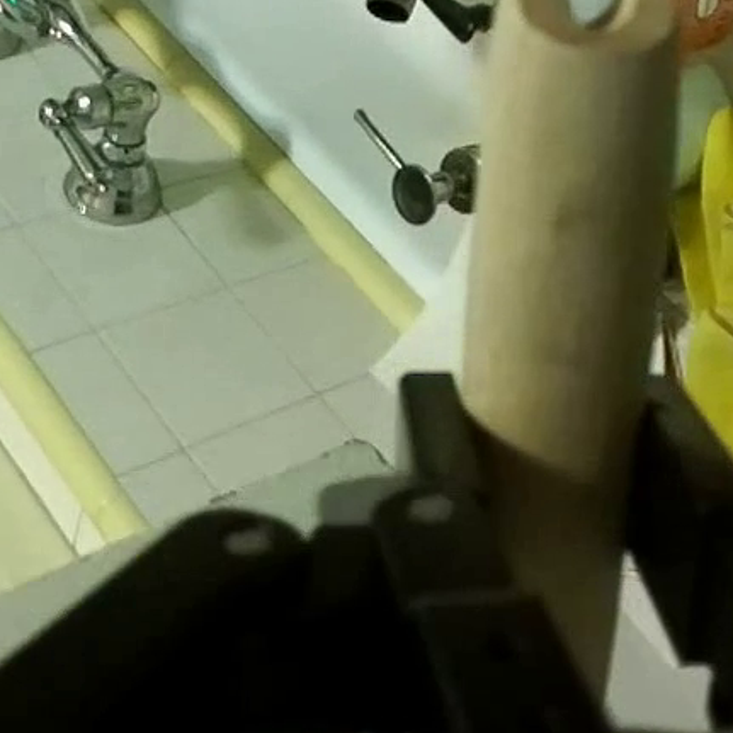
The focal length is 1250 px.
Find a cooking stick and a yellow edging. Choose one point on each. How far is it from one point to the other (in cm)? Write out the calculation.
Cooking stick: pixel (582, 79), depth ~ 13.3 cm
Yellow edging: pixel (22, 385), depth ~ 77.4 cm
Gap across the image ~ 21.6 cm
Depth gap = 77.4 - 13.3 = 64.1 cm
Total distance = sqrt(gap across the image**2 + depth gap**2) = sqrt(21.6**2 + 64.1**2) = 67.6 cm
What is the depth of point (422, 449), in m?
0.145
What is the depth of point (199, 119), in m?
0.990
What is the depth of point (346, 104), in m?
0.927
